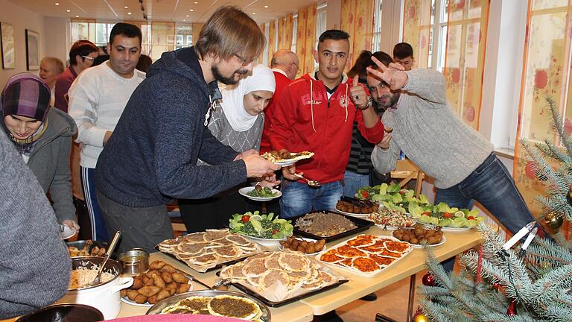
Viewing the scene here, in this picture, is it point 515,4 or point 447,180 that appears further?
point 515,4

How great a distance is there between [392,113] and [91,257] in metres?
1.87

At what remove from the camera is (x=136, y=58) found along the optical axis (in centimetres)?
303

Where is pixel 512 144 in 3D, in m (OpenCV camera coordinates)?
(2.05, -0.15, 4.63)

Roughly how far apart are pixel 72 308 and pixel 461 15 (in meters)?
4.71

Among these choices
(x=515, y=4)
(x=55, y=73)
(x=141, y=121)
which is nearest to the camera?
(x=141, y=121)

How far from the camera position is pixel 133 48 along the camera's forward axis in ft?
9.82

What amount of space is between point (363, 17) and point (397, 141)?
5.45 metres

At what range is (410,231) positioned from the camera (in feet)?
7.68

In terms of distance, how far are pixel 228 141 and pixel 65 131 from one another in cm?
90

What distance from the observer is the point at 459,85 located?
501cm

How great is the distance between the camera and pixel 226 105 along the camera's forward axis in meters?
2.85

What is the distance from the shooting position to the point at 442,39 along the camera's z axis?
5.62 meters

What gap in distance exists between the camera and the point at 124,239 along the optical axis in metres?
2.06

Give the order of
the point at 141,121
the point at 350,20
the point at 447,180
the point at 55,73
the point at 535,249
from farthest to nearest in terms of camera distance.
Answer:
the point at 350,20 > the point at 55,73 > the point at 447,180 > the point at 141,121 > the point at 535,249

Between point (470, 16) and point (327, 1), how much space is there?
5.00 metres

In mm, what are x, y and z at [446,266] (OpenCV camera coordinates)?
(876, 575, 2795)

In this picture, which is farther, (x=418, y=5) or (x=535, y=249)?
(x=418, y=5)

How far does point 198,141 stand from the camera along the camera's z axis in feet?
6.54

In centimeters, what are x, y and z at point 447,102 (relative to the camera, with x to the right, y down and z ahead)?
(86, -31, 274)

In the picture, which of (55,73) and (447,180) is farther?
(55,73)

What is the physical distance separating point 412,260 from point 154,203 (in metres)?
1.06

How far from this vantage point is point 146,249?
2.07 metres
